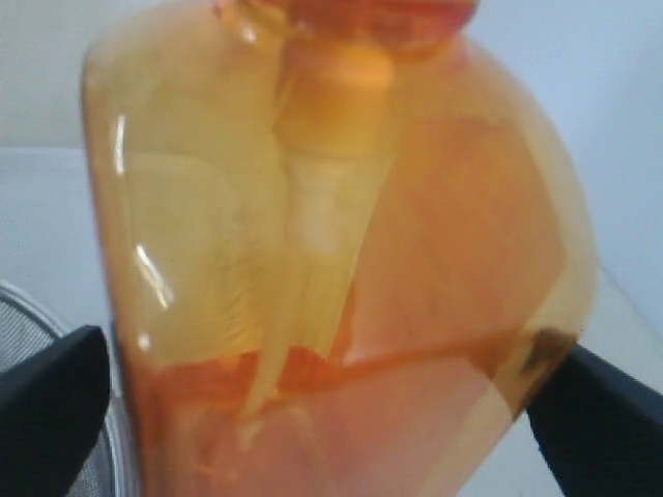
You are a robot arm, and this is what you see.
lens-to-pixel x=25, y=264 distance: 299 mm.
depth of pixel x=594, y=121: 398 mm.
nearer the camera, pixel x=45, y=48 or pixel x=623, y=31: Pixel x=623, y=31.
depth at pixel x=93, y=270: 305 mm.
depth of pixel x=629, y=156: 369 mm.
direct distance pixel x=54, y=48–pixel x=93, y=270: 233 mm.
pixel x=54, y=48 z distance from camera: 430 mm.
